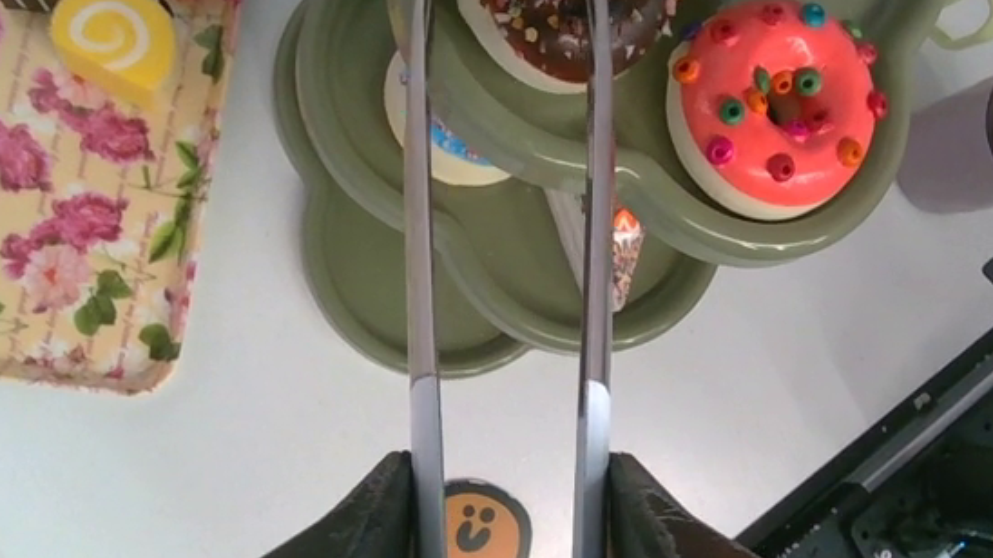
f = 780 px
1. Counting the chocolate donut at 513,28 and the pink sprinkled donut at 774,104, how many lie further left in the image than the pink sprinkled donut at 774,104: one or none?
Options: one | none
one
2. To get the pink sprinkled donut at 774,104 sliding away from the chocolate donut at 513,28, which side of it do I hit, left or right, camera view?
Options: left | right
left
